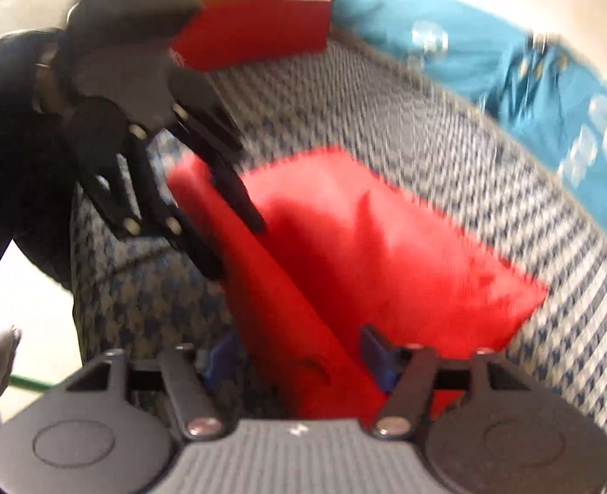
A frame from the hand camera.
Out of the spot at (321, 247) and the spot at (517, 233), which one is the farther away? the spot at (517, 233)
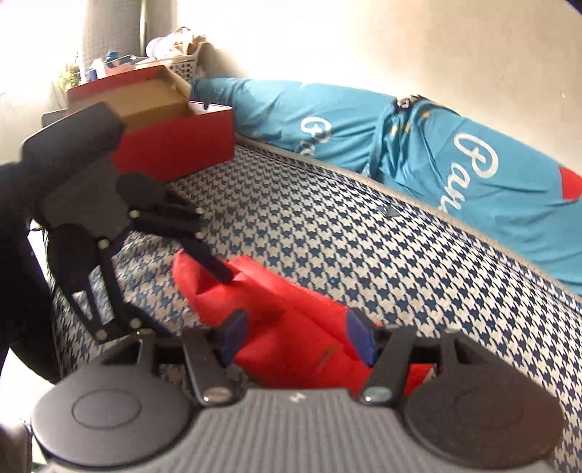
Out of the spot at (403, 274) and the spot at (279, 313), which one is the farther away? the spot at (403, 274)
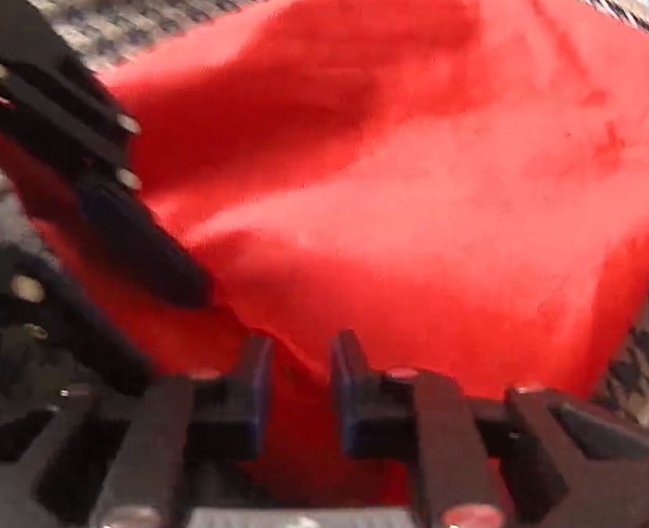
Out of the spot at (107, 150) and the spot at (71, 412), which one is the farther away? the spot at (107, 150)
